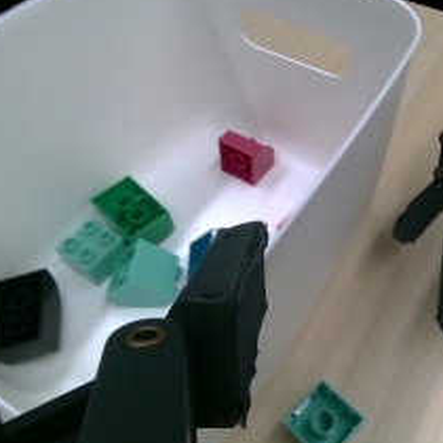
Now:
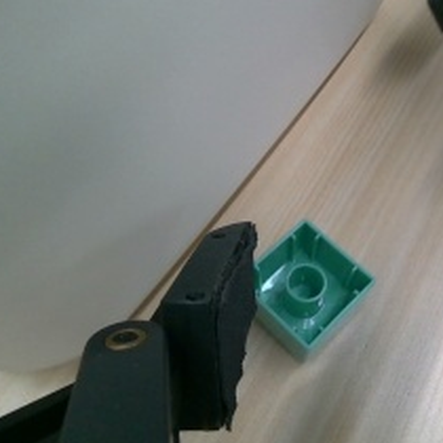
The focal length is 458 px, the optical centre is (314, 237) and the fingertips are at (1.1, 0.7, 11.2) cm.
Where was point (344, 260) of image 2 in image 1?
[346, 406]
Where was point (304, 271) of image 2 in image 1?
[322, 413]
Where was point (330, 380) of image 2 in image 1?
out of view
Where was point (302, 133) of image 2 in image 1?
[318, 305]
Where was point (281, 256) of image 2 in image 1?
[307, 404]
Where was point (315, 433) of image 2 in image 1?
out of view
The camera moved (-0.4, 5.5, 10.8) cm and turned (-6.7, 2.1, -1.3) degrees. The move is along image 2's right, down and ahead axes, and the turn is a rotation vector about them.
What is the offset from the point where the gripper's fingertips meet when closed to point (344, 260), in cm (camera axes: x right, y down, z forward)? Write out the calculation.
In image 1: (346, 406)
Lens distortion: small
With the camera's turn undone = (346, 406) rotated by (6.7, -2.1, 1.3) degrees = (325, 348)
Shift in y = 348 − 260 = 88 px
Pixels from centre = 348 − 237 = 111 px
Depth = (focal length × move down − pixels from centre × move ahead) / shift = (458 × 5.5 − 111 × 10.8) / 88 = (2519 − 1198.8) / 88 = 1320.2 / 88 = 15.0 cm
Right of the camera = (x − centre x) × depth / focal length = (344 − 314) × 15.0 / 458 = 1.0 cm
Down from the camera = (y − centre y) × depth / focal length = (260 − 237) × 15.0 / 458 = 0.8 cm
From the fingertips = (right, down, depth) − fingertips = (1.0, 0.8, 15.0) − (1.1, 0.7, 11.2) = (-0.1, 0.1, 3.8) cm
Is that point where the fingertips would close? no
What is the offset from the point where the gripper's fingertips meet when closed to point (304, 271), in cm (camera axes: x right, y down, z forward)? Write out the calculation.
In image 1: (322, 413)
Lens distortion: small
With the camera's turn undone = (322, 413) rotated by (6.7, -2.1, 1.3) degrees = (302, 354)
Shift in y = 354 − 271 = 83 px
Pixels from centre = 354 − 237 = 117 px
Depth = (focal length × move down − pixels from centre × move ahead) / shift = (458 × 5.5 − 117 × 10.8) / 83 = (2519 − 1263.6) / 83 = 1255.4 / 83 = 15.1 cm
Right of the camera = (x − centre x) × depth / focal length = (304 − 314) × 15.1 / 458 = -0.3 cm
Down from the camera = (y − centre y) × depth / focal length = (271 − 237) × 15.1 / 458 = 1.1 cm
From the fingertips = (right, down, depth) − fingertips = (-0.3, 1.1, 15.1) − (1.1, 0.7, 11.2) = (-1.4, 0.4, 3.9) cm
Is that point where the fingertips would close? no
